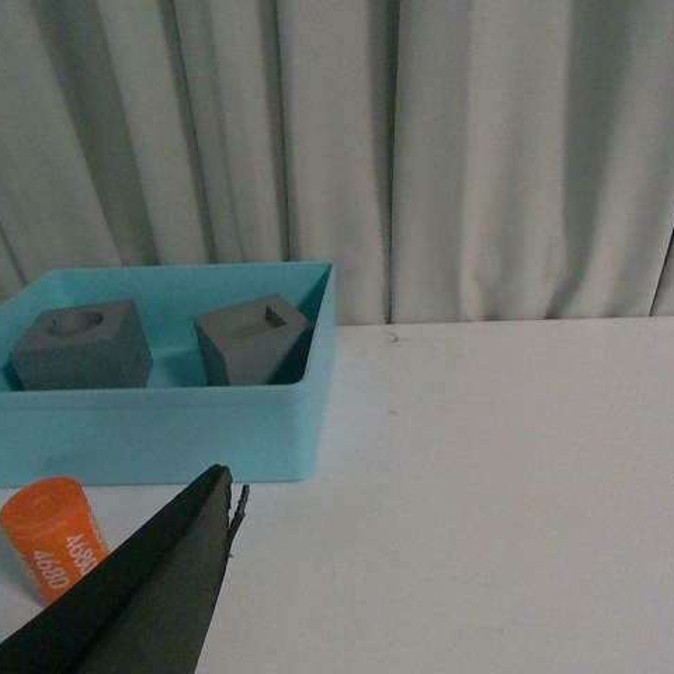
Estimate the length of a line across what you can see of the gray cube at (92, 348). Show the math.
True size ~ 12.6 cm
Edge pixels: (12, 359), (147, 341)
Size in pixels = sqrt((147 - 12)**2 + (359 - 341)**2) = 136 px
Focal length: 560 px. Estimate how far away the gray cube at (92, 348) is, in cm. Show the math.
Distance from the camera = focal length * true size / size in pixels = 560 * 12.6 / 136 = 51.9 cm
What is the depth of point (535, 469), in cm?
47.5
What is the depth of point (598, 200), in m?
0.603
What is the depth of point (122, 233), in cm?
63.4
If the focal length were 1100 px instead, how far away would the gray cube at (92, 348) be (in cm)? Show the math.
Distance from the camera = focal length * true size / size in pixels = 1100 * 12.6 / 136 = 101.9 cm
